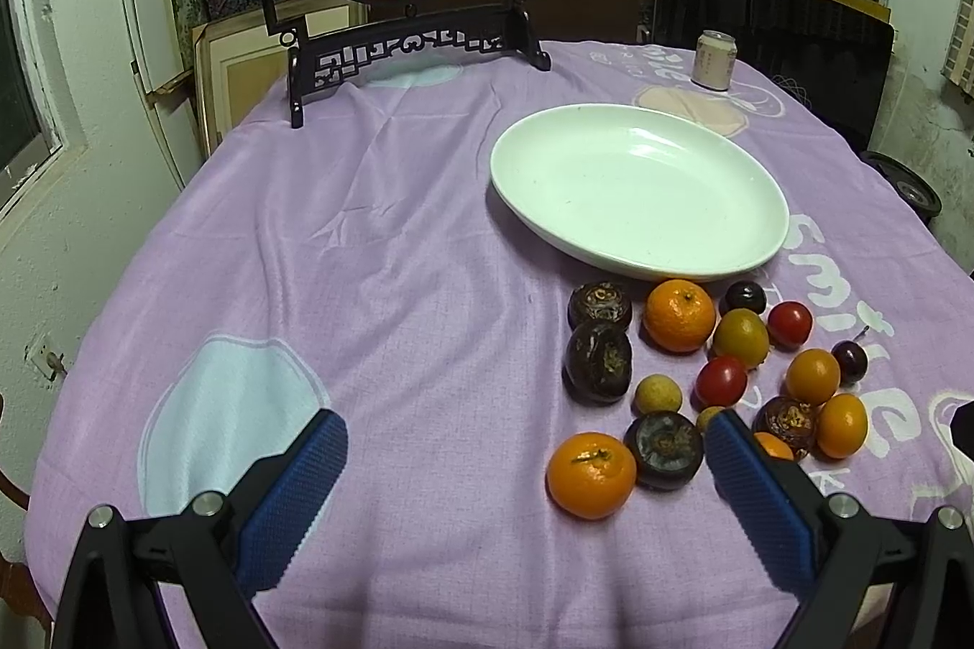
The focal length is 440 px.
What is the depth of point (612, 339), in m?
0.234
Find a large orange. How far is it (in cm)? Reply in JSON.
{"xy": [677, 311], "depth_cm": 24.5}
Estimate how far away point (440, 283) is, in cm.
29.2
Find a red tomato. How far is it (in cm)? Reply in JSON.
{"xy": [722, 382], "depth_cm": 21.9}
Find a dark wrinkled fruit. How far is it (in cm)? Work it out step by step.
Position in the image: (597, 360)
Edge pixels: (597, 322), (597, 402)
Size in pixels = 402 - 322 = 80 px
True size ≈ 4.3 cm
Distance from the camera = focal length · true size / size in pixels = 440 · 4.3 / 80 = 23.6 cm
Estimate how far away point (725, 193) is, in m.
0.374
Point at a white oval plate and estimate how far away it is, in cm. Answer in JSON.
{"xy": [645, 194], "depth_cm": 36.8}
